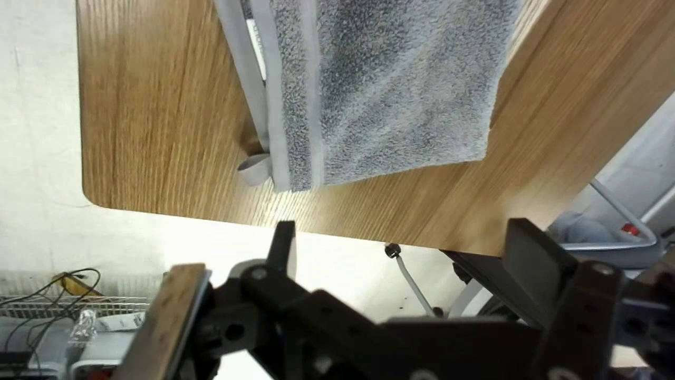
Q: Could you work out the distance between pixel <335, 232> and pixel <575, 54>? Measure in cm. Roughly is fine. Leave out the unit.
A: 25
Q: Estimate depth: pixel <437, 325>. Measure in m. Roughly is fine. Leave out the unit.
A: 0.09
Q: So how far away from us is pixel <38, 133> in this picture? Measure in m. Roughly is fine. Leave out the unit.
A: 1.01
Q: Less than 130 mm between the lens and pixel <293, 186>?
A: no
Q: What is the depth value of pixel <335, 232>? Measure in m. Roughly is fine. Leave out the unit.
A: 0.38
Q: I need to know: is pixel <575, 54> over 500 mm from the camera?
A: no
